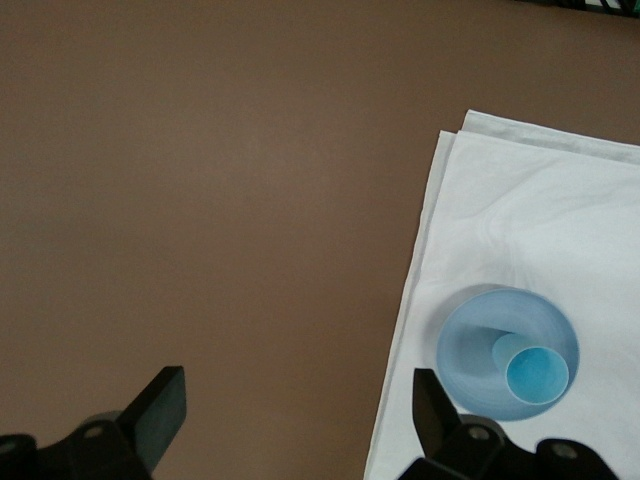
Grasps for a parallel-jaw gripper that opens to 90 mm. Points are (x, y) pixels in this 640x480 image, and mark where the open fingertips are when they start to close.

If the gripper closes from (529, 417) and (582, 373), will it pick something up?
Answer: No

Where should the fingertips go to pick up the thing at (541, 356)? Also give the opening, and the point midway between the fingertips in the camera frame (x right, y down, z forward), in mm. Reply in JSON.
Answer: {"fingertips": [[498, 384], [549, 341]], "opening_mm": 90, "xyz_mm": [273, 162, 523]}

